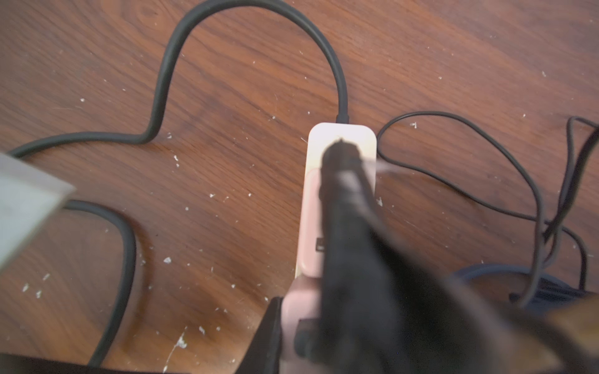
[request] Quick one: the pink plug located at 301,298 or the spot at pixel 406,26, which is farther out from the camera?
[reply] spot at pixel 406,26
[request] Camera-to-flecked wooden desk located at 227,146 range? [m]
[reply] 0.147
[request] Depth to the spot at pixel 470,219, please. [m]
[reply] 0.137
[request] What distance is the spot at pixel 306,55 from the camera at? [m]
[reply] 0.158
